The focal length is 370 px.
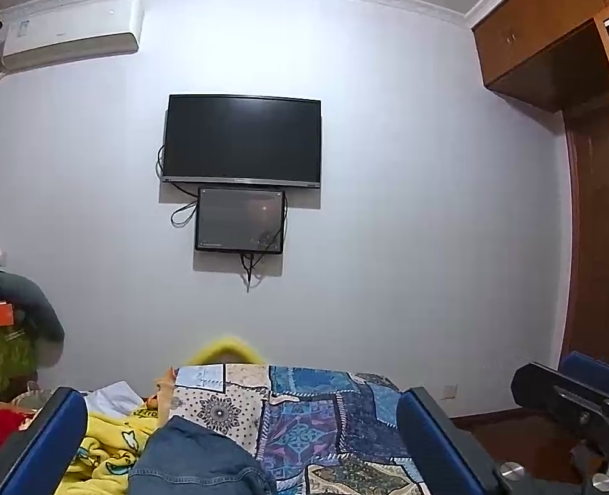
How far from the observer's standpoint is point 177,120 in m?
1.594

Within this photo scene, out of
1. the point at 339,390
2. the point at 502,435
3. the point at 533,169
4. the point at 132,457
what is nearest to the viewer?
the point at 132,457

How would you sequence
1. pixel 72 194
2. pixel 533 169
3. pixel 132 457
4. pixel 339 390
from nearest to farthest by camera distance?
pixel 132 457
pixel 339 390
pixel 72 194
pixel 533 169

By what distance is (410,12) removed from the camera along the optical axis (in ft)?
6.233

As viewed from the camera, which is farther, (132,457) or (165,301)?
(165,301)

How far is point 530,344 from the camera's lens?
2.028 meters

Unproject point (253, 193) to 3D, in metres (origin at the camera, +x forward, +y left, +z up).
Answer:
(1.641, 0.221, 0.241)

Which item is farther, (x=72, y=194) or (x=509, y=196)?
(x=509, y=196)

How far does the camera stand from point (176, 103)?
5.227 ft

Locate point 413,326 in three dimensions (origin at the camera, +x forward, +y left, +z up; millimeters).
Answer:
(1865, -579, -395)

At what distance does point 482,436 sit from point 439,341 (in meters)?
0.656

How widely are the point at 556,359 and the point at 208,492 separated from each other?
2.447 metres

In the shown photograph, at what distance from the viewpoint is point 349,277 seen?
179.8 cm

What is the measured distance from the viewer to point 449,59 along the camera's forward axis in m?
1.936

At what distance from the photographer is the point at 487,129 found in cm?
196.8

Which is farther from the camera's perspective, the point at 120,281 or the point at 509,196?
the point at 509,196

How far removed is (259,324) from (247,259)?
31.1cm

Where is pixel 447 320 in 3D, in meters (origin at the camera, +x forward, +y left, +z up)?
(1.902, -0.789, -0.372)

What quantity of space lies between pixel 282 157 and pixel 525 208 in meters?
1.512

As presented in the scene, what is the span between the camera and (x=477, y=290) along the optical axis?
1938mm

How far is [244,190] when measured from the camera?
1635 millimetres

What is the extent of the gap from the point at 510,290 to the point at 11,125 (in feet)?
9.744

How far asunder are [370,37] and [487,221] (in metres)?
1.198
